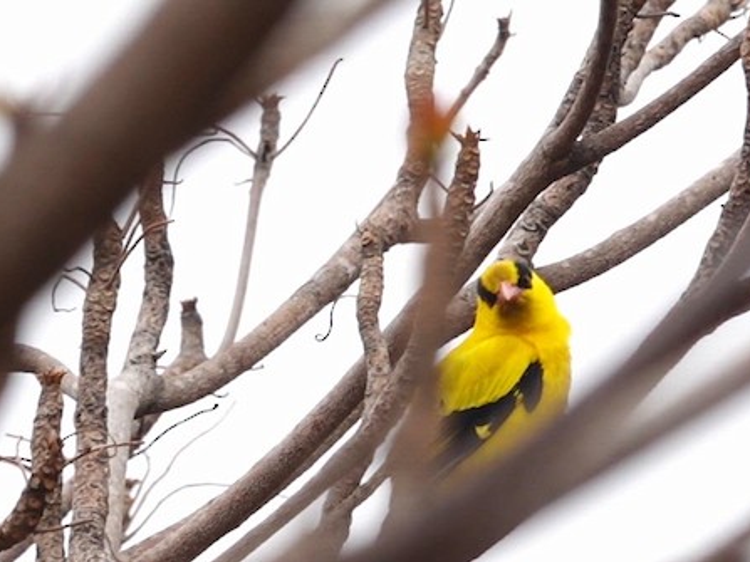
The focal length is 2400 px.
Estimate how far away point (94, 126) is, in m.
0.876
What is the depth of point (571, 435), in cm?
89.6
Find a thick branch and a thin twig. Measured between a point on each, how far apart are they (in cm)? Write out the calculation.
Thick branch: at (94, 406), depth ≈ 159.1 cm
Thin twig: at (254, 205), depth ≈ 193.8 cm
Offset in the image plane ≈ 16.4 cm
Depth offset = 193.8 - 159.1 = 34.7 cm
Distance = √(offset in the image plane² + depth offset²) = √(16.4² + 34.7²) = 38.4 cm
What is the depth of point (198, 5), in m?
0.872
